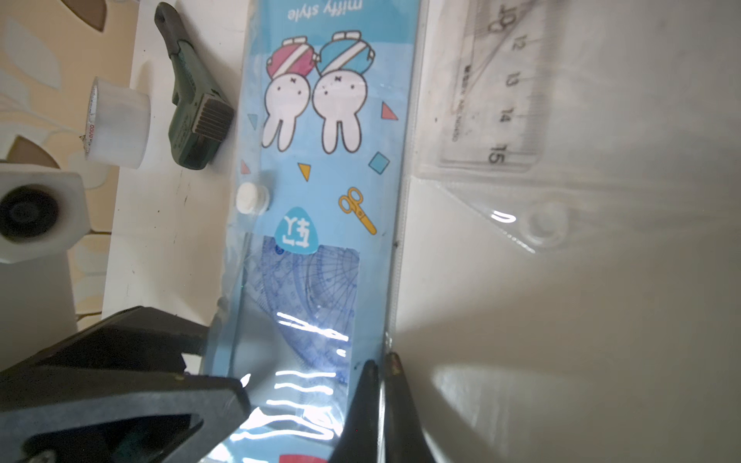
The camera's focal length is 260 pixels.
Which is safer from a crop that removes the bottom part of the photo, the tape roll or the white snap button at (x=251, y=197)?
the tape roll
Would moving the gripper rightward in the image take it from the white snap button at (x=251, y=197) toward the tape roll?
no
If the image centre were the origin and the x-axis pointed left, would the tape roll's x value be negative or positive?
positive
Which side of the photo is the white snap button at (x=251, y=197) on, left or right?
left
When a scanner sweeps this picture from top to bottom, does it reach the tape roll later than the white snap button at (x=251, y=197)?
no
